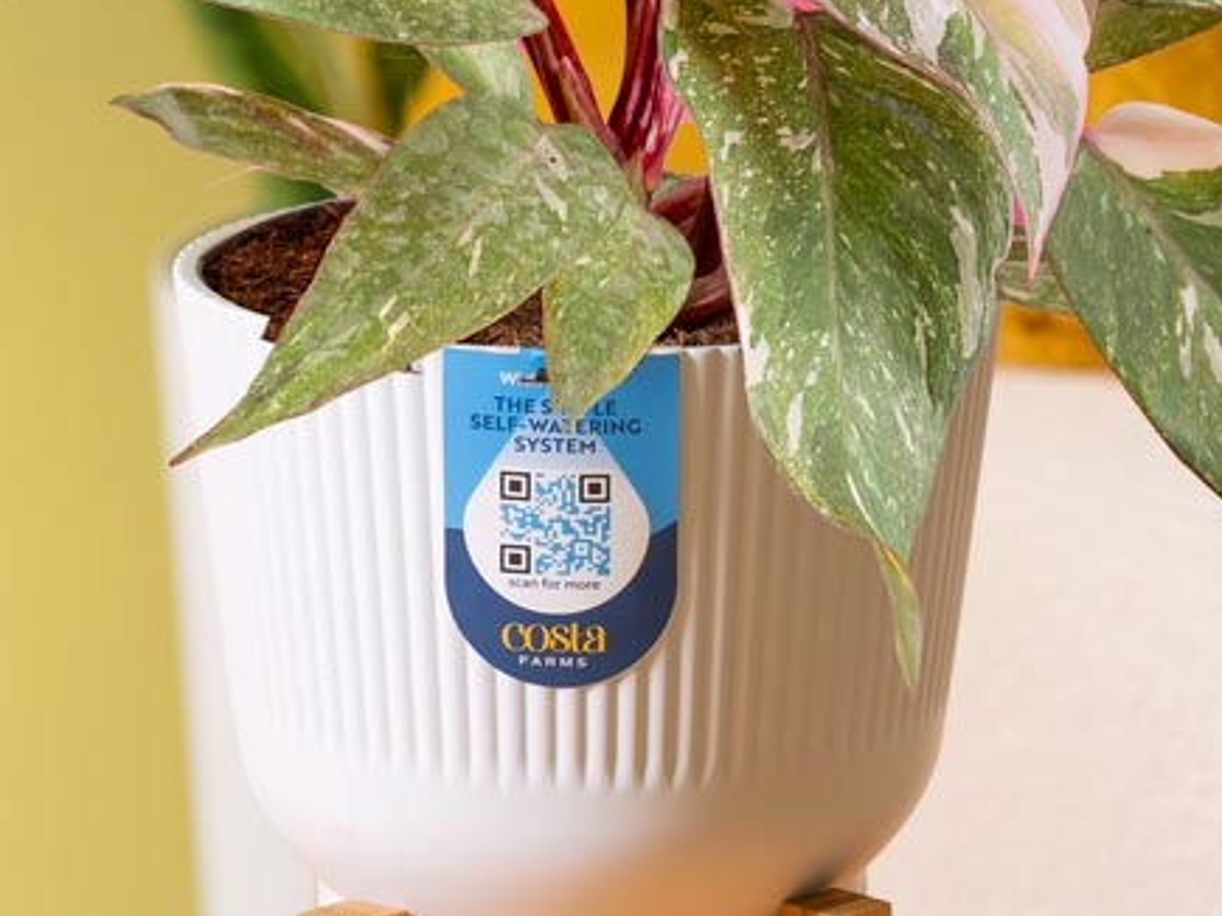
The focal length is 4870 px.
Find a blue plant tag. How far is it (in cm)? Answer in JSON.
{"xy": [557, 515], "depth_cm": 85.4}
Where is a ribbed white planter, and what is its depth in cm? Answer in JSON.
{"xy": [566, 782], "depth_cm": 87.3}
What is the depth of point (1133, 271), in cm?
88.1
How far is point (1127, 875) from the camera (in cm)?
121.6
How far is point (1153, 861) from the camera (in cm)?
120.7
